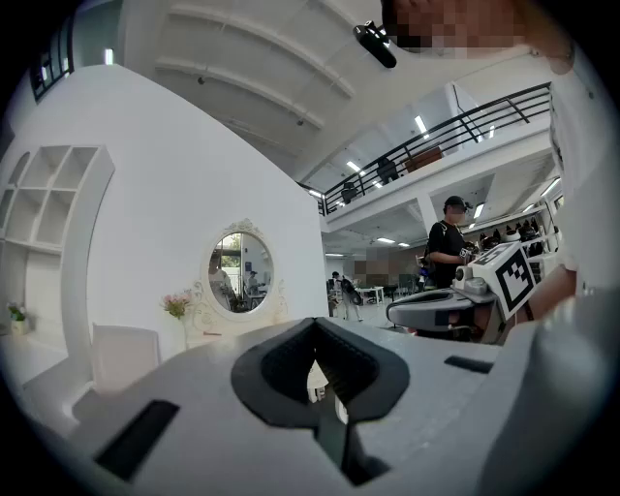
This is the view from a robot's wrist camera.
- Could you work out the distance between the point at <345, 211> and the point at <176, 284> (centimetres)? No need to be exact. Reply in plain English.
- The estimated distance from the point at <176, 284> to the point at <345, 211> is 348 centimetres.
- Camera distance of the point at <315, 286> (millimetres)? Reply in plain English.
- The depth of the point at <315, 286> is 1385 millimetres.
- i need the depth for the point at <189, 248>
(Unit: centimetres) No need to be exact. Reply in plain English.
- Looking through the camera, the point at <189, 248> is about 77 centimetres away.
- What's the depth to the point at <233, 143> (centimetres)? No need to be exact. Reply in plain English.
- In this image, the depth of the point at <233, 143> is roughly 113 centimetres.
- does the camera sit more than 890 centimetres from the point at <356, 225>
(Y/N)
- N
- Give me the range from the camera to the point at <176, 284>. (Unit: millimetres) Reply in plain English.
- The distance between the lens and the point at <176, 284> is 681 millimetres.
